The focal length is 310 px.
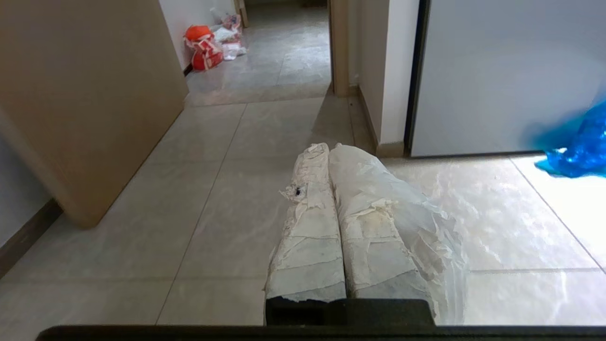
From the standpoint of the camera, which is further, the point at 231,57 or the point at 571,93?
the point at 231,57

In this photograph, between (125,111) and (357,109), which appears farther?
(357,109)

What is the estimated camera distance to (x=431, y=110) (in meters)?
1.122

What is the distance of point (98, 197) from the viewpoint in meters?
1.155

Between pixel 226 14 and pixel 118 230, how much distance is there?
2.672m

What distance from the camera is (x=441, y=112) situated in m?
1.128

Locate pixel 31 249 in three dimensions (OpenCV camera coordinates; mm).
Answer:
(-962, 271, 1079)

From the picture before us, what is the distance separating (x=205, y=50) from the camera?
2.366m

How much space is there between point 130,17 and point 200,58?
1.020 meters

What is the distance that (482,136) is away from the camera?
1183 mm

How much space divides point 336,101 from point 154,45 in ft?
3.362

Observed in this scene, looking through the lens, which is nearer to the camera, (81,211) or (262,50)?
(81,211)

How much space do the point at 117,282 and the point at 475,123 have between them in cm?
134.7

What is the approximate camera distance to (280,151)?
141.2cm

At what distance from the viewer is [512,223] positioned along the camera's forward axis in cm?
96.5

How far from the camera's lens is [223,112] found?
5.914ft

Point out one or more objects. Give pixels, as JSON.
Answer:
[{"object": "thin translucent whitish trash bag", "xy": [426, 222]}]

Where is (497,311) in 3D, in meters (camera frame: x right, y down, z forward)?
(0.487, 0.347, 0.757)
